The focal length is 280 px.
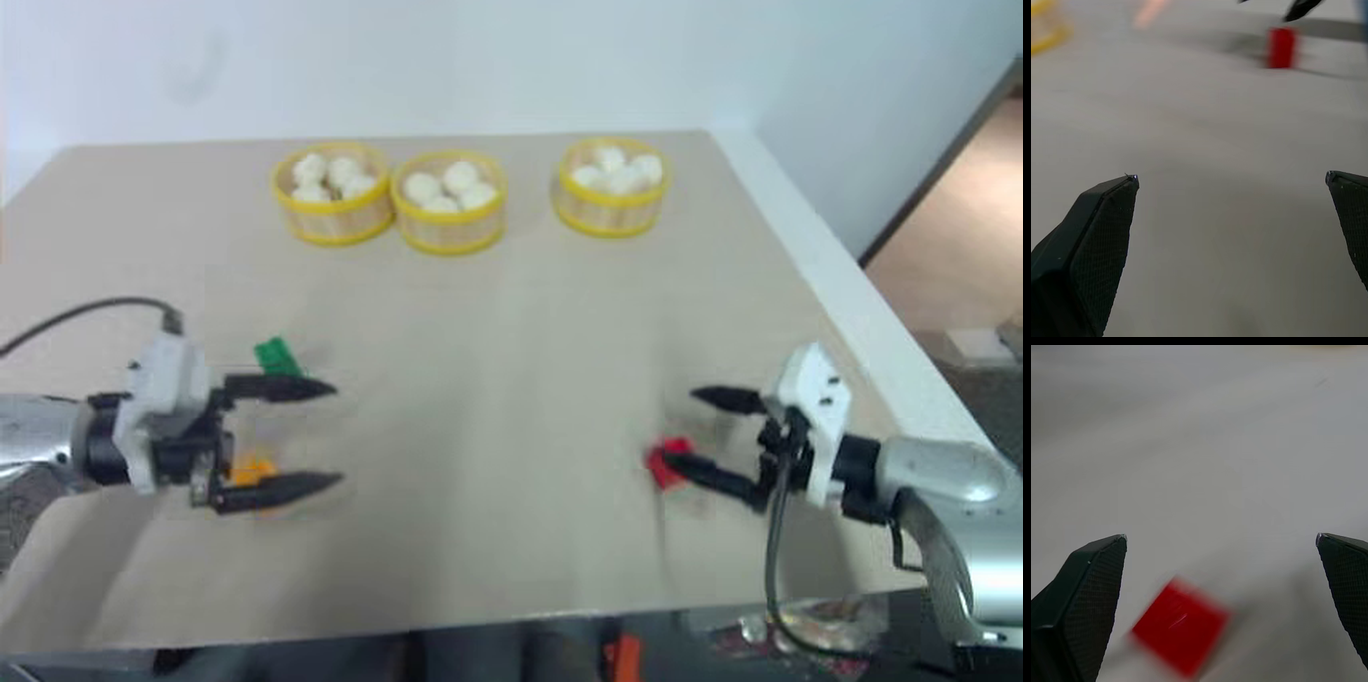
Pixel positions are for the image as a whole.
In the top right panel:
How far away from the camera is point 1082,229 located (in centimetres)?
6.4

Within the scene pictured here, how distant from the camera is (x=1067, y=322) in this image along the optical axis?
0.06 metres

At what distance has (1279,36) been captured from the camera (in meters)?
0.31

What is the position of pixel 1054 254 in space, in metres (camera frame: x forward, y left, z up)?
(0.059, 0.031, -0.018)

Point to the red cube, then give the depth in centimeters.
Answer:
(1281, 47), 31.5 centimeters

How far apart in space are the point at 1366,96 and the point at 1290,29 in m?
0.11

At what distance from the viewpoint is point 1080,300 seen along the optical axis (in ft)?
0.20

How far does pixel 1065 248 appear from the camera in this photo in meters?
0.06

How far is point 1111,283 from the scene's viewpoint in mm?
76

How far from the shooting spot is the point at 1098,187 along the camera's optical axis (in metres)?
0.09

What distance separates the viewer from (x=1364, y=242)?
0.253 feet

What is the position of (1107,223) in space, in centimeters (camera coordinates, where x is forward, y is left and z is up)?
(7.4, 2.4, -1.5)
